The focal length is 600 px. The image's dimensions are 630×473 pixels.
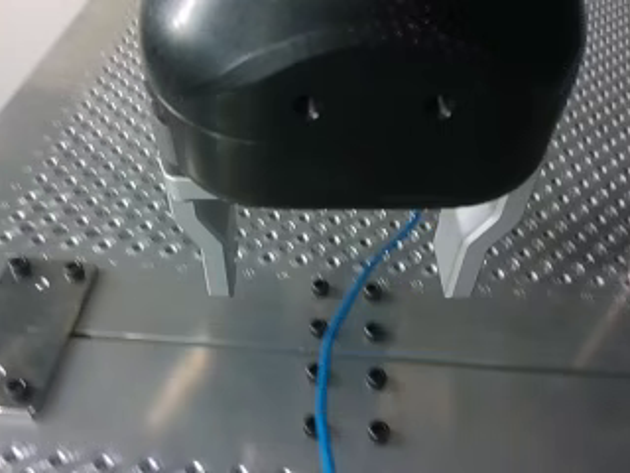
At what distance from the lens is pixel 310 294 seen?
343 mm

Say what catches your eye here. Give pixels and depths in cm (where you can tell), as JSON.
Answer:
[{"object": "cable", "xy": [327, 345]}, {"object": "bolted plate", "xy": [12, 341], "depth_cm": 29.7}]

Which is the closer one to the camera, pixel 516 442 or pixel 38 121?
pixel 516 442

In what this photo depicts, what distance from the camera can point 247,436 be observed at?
27.4 centimetres

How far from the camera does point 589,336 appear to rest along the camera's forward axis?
33.6 cm

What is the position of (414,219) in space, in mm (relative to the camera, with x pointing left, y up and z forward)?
(-65, 11, 396)

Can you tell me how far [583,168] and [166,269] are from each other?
31.7 cm

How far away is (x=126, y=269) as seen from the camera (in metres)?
0.347

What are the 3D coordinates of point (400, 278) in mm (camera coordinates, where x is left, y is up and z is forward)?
(-51, -25, 359)

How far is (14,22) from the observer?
4.688ft

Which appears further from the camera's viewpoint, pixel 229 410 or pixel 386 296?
pixel 386 296

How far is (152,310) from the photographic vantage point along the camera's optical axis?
325 millimetres

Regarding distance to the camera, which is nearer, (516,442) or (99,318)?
(516,442)

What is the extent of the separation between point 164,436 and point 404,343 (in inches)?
5.22

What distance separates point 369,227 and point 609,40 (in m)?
0.417

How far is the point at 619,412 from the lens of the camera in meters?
0.300

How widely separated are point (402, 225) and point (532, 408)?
14.3cm

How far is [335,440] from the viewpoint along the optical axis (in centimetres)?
27.6
